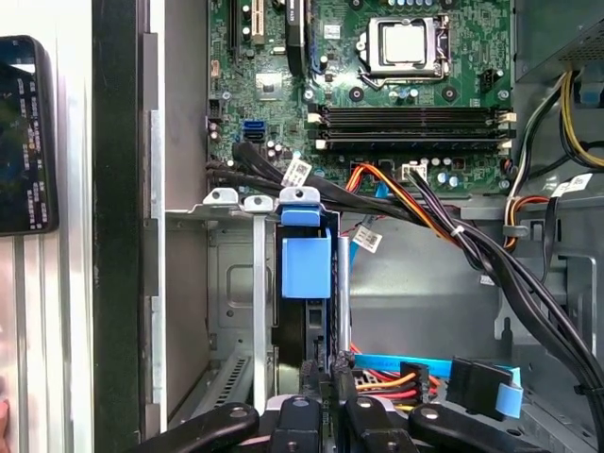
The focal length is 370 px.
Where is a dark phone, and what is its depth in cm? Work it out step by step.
Pixel: (28, 183)
Opposite edges: (29, 37), (29, 233)
Span in pixels = 233 - 37 = 196 px
Actual span ≈ 16.4 cm
Distance from the camera = focal length * actual span / span in pixels = 370 * 16.4 / 196 = 31.0 cm
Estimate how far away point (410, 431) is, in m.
0.103
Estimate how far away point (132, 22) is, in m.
0.145
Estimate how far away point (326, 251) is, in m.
0.162
